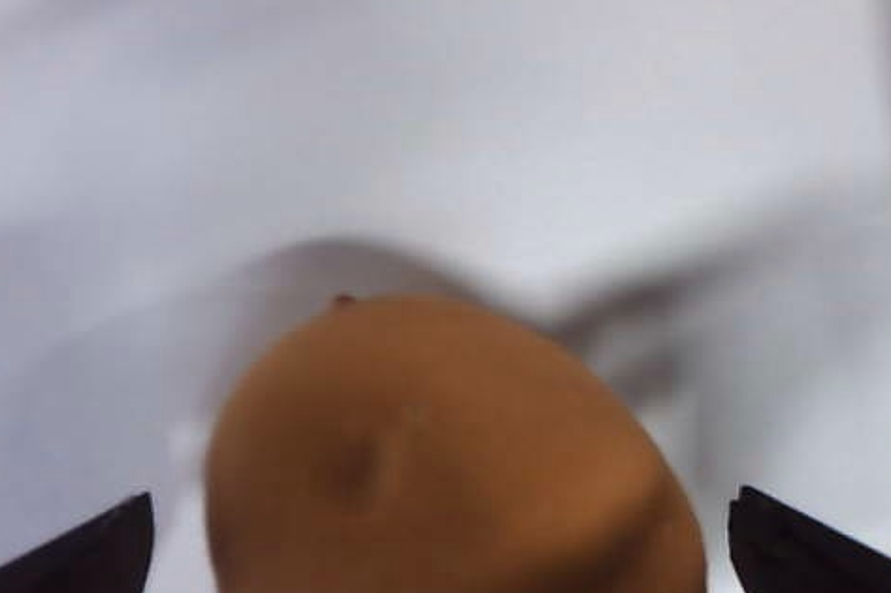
The distance from the fingertips to the potato is 4.4 centimetres.
